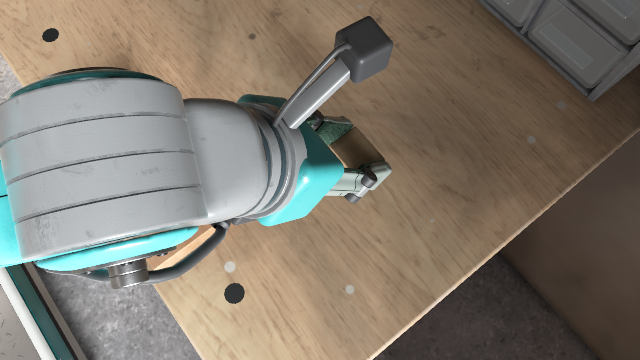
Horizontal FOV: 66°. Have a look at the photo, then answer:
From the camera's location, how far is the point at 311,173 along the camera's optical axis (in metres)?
0.28

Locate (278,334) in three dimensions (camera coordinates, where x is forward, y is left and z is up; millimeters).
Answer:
(434, 36, -135)

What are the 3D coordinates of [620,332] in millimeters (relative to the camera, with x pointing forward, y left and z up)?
(1080, -656, -333)

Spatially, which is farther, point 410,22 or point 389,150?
point 410,22

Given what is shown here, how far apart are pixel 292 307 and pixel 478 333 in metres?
0.97

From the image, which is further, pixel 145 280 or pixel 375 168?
pixel 375 168

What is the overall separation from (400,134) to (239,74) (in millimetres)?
182

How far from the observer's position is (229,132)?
24.3cm

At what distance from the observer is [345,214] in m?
0.47

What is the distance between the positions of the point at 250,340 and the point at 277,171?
222mm

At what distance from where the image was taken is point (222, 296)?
447mm

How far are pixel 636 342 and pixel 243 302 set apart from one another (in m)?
0.99

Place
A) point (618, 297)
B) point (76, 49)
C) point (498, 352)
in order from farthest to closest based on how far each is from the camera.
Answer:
point (498, 352)
point (618, 297)
point (76, 49)

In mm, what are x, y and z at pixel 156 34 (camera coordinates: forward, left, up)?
(548, 181, 161)

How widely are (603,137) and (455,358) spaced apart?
0.90 m

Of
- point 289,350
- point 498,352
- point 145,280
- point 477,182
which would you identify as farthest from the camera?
point 498,352

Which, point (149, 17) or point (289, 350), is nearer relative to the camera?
point (289, 350)

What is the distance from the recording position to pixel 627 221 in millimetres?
839

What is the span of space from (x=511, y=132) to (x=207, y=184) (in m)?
0.36

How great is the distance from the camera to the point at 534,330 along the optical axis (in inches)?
49.85

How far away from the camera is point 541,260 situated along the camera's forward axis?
46.29 inches

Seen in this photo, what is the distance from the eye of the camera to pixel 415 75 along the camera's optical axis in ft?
1.71

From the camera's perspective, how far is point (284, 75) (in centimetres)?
52.6
